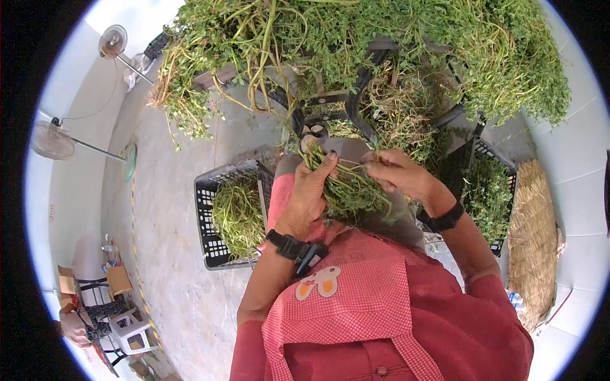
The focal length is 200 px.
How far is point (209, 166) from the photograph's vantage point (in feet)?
3.70

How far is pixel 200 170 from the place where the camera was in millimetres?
1139

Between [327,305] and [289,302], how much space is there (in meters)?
0.05

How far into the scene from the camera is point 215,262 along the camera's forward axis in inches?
30.23

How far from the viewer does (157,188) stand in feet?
4.05

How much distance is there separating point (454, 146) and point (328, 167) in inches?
42.94

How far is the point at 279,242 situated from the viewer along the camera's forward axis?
30.3 centimetres

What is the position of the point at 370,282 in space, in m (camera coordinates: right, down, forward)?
(0.061, 0.112, 0.226)

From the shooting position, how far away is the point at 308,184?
30.9 cm

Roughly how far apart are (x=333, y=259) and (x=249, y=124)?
1.13m

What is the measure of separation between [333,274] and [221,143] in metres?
1.25

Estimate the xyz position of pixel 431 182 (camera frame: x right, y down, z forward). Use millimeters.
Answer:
(168, -18, 269)

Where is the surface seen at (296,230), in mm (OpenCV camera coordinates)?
(-44, 59, 314)

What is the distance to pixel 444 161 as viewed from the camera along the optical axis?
100.2cm

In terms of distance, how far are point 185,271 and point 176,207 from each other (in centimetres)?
47.9

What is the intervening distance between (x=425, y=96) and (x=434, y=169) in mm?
425

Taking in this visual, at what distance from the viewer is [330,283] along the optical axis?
235 millimetres

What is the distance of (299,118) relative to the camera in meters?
0.69
